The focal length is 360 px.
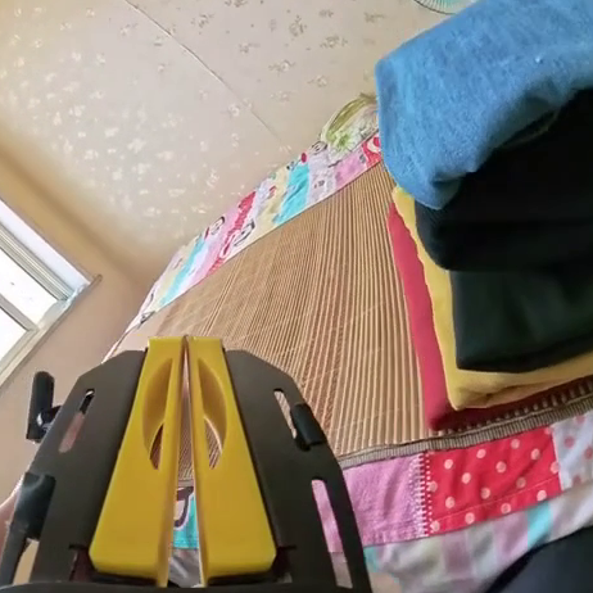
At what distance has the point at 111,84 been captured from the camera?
172.6cm

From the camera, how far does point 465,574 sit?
258mm

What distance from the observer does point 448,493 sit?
284mm

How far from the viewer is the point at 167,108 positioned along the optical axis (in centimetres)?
180.6

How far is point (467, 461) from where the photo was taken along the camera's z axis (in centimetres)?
29.4

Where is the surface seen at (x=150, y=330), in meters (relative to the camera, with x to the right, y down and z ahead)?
(-0.572, 0.129, 1.351)

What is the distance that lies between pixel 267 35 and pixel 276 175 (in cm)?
71.6

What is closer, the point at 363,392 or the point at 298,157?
the point at 363,392

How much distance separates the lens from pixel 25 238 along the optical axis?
6.555 ft

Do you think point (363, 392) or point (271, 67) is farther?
point (271, 67)

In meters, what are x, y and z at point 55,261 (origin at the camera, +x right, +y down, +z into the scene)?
(-1.606, -0.293, 2.094)

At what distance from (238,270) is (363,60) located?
1.26 m

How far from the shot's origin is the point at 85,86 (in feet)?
5.66

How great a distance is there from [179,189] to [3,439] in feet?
5.76

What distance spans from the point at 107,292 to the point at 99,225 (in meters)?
0.49

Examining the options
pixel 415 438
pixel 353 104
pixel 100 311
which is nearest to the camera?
pixel 415 438

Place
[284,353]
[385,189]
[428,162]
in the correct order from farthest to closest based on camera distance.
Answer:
1. [385,189]
2. [284,353]
3. [428,162]

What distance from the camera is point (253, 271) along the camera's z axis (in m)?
1.04

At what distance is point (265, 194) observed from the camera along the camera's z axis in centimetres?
175.9

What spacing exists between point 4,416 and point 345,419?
1.87m

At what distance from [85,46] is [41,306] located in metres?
1.70

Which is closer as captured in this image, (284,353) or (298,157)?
(284,353)

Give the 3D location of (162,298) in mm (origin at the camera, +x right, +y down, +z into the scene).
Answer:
(-631, 0, 1646)
